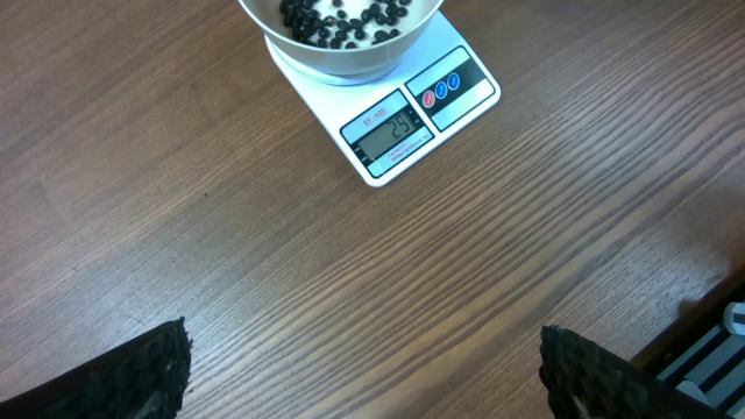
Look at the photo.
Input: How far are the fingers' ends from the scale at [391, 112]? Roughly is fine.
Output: 27 centimetres.
